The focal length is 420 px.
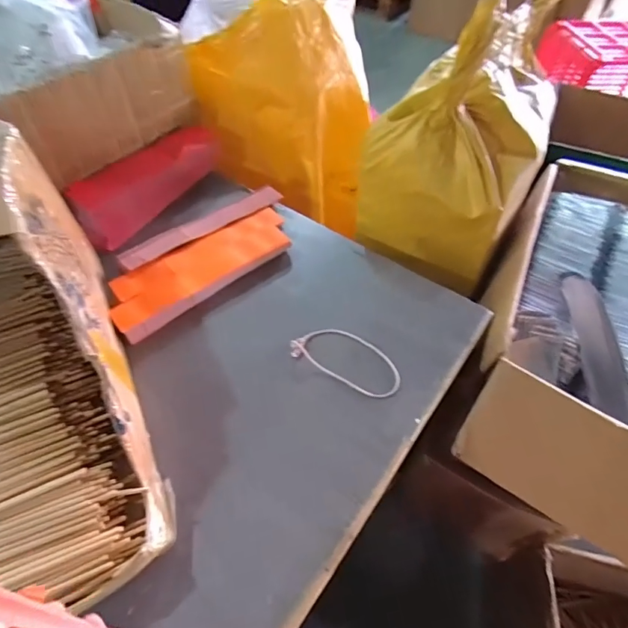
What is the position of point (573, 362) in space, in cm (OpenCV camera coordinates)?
(38.7, 7.3, 62.9)

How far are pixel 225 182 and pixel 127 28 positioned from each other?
0.38m

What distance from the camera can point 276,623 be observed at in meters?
0.40

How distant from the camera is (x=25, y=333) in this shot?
1.509 feet

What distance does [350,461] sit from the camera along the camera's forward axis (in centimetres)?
49.2

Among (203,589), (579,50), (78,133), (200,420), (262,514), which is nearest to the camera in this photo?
(203,589)

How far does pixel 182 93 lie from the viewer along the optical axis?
76.1 cm

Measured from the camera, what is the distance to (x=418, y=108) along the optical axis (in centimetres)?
65.9

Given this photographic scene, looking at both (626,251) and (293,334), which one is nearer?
(293,334)

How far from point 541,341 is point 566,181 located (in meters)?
0.38

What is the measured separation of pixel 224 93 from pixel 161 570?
814 millimetres

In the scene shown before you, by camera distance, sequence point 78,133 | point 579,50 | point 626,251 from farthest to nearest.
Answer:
point 579,50
point 626,251
point 78,133

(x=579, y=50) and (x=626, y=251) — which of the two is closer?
(x=626, y=251)

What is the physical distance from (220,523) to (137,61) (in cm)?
69.3

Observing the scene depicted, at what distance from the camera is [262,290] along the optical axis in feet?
2.09

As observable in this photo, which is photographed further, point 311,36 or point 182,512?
point 311,36

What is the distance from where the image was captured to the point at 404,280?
66.5 cm

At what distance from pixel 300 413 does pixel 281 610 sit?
20.0 cm

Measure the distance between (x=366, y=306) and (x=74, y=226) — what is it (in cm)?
42.5

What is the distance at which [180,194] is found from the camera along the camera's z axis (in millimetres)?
759

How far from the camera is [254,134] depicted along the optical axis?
88.6 centimetres

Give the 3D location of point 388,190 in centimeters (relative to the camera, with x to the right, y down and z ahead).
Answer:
(12.4, -20.6, 70.2)

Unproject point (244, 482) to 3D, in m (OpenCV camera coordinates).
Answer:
(-0.078, 0.189, 0.473)
